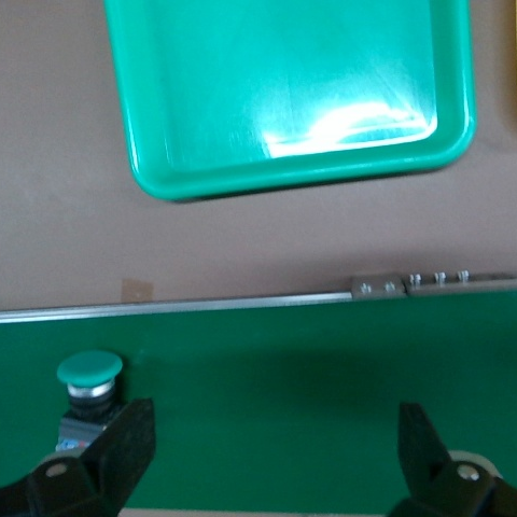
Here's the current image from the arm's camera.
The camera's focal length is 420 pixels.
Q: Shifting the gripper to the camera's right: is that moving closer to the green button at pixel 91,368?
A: no
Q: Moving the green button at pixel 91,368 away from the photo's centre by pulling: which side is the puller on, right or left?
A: left
